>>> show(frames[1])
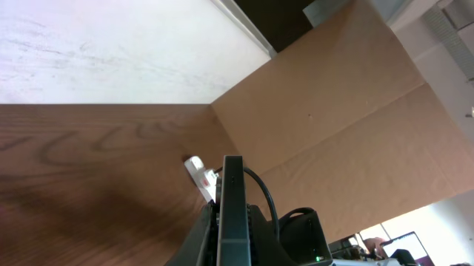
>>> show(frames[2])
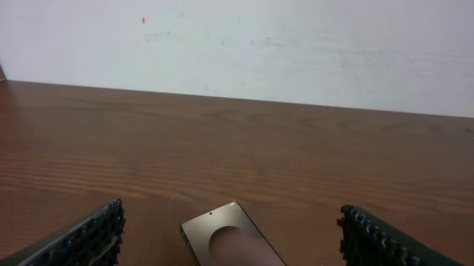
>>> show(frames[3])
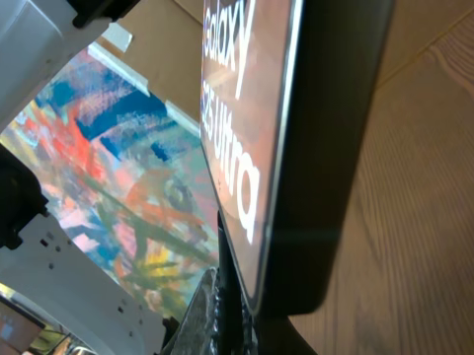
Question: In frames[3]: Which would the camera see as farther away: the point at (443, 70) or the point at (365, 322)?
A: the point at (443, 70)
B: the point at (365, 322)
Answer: A

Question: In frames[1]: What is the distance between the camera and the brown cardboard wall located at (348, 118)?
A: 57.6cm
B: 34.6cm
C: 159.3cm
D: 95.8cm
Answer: D

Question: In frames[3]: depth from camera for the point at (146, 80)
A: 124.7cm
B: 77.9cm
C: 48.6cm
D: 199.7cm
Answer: B

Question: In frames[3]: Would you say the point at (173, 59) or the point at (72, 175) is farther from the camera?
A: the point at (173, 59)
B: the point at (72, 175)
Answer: B

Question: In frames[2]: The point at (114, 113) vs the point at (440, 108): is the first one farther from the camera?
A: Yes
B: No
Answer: B

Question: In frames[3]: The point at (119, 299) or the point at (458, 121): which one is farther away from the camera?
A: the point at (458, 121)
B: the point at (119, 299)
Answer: A

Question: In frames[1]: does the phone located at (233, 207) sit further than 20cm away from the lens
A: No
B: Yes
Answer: A

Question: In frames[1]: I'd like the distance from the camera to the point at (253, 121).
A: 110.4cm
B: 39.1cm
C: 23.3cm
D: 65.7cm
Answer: A

